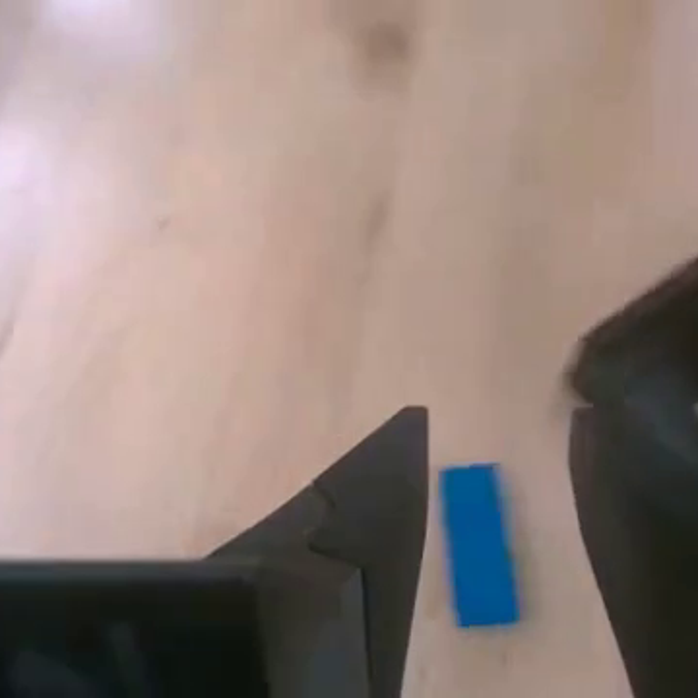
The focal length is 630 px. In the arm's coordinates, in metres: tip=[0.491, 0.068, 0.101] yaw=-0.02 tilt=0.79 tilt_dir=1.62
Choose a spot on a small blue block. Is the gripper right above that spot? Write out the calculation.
Small blue block: pixel (479, 543)
Spot straight below the gripper: (493, 535)
Error right in the picture ≈ -0.005 m
Error up in the picture ≈ -0.002 m
Picture right, in the arm's axes = (cos(yaw), sin(yaw)) = (cos(-0.02), sin(-0.02)) = (1.000, -0.020)
Picture up, in the arm's axes = (-sin(yaw), cos(yaw)) = (0.020, 1.000)
Move = error right × picture right + error up × picture up = -0.005 × (1.000, -0.020) + (-0.002) × (0.020, 1.000) = (-0.005, -0.002) m
Goal = tip + move = (0.491, 0.068) + (-0.005, -0.002) = (0.486, 0.066) m
Length of the move = √((-0.005)² + (-0.002)²) = 0.005 m
Lined up (within 0.02 m)? 0.005 < 0.02, so yes
